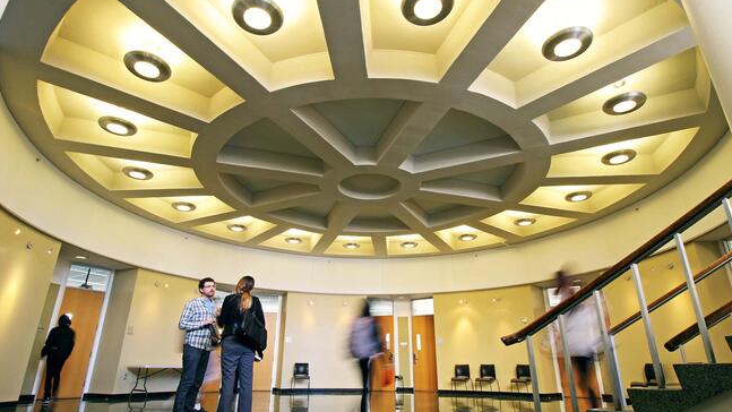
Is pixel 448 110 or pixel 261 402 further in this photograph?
pixel 261 402

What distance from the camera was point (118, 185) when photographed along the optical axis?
8.42m

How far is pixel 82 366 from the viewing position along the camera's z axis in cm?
914

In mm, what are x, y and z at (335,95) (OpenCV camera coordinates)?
(-403, -1451, 5494)

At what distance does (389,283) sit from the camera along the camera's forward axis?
43.6ft

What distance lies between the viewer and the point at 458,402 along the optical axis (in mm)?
9201

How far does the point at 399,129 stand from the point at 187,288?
762cm

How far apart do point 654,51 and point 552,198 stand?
5258mm

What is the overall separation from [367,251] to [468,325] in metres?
3.80

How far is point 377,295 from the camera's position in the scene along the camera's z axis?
1338cm

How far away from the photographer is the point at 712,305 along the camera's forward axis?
7154 mm

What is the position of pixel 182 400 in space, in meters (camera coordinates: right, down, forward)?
(-1.87, 1.98, 4.15)

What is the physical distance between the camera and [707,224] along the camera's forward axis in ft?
23.6

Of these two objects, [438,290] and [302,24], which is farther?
[438,290]

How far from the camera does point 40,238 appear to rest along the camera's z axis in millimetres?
7049

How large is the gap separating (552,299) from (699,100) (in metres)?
7.33

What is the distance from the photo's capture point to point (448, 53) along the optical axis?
16.3 feet

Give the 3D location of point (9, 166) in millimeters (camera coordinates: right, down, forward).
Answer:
(-5219, -570, 6023)

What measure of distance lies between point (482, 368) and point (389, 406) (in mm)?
4897

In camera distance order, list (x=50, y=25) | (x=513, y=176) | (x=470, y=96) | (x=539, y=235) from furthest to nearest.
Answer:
(x=539, y=235)
(x=513, y=176)
(x=470, y=96)
(x=50, y=25)

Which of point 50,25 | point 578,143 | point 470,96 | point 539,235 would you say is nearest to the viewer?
point 50,25

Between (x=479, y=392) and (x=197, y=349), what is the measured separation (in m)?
9.51

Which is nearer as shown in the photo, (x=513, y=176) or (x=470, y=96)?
(x=470, y=96)
